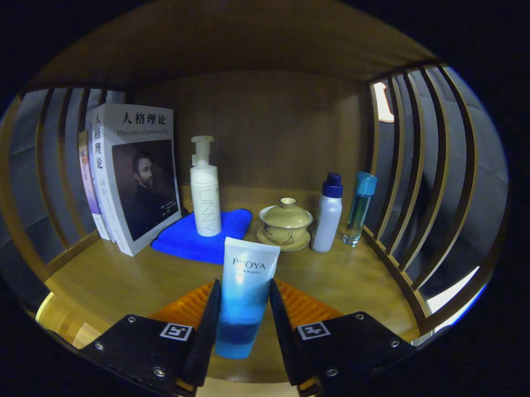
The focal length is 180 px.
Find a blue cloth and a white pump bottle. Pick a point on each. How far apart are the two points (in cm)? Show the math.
Blue cloth: at (183, 239), depth: about 26.1 cm
White pump bottle: at (205, 198), depth: about 26.6 cm
Gap across the image: about 8.0 cm
Depth gap = 26.6 - 26.1 = 0.5 cm
Straight-line distance = sqrt(gap across the image^2 + depth gap^2) = sqrt(8.0^2 + 0.5^2) = 8.0 cm
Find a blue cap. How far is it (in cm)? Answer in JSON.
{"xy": [332, 187], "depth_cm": 22.2}
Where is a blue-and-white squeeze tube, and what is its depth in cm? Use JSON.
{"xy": [250, 262], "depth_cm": 12.3}
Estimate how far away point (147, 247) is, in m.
0.27
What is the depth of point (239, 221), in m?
0.32
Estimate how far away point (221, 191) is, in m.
0.36
